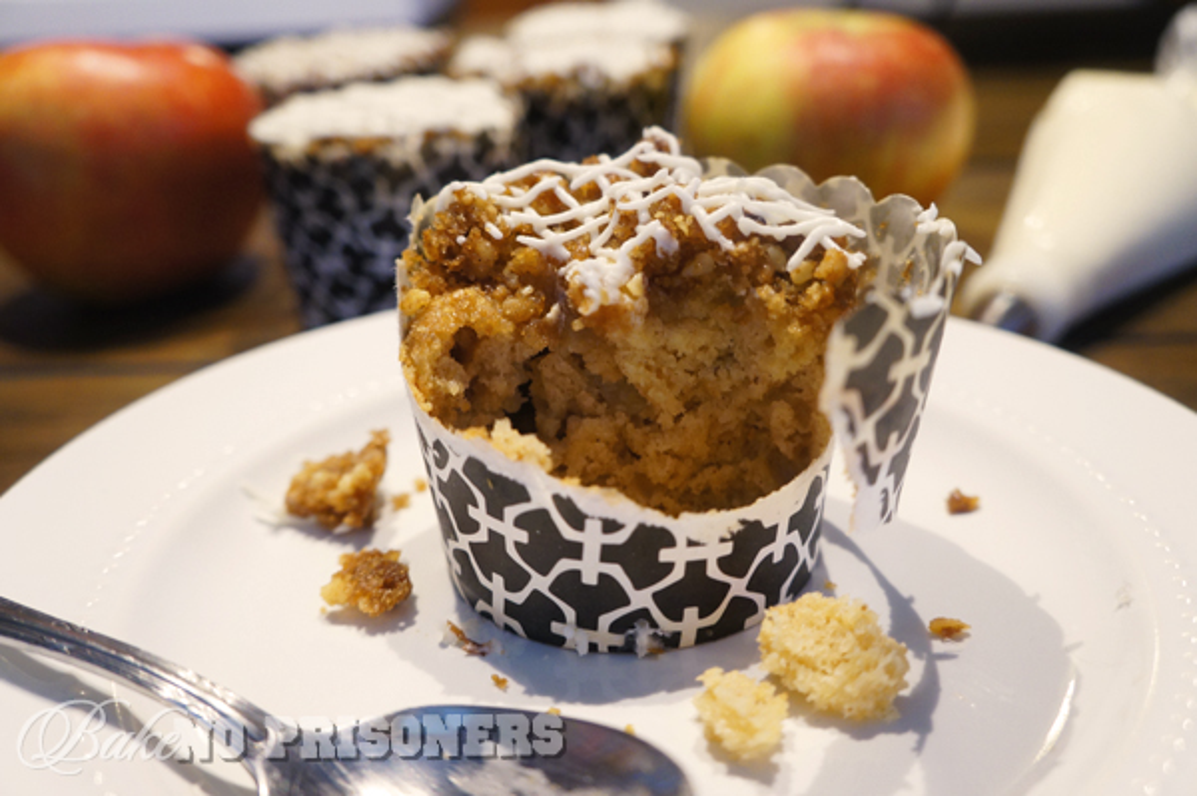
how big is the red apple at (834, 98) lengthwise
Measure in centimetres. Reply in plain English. 6 cm end to end.
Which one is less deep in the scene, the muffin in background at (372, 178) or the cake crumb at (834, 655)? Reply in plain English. That would be the cake crumb.
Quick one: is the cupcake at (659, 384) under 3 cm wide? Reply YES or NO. NO
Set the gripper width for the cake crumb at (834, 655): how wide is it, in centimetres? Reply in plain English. Around 2 cm across.
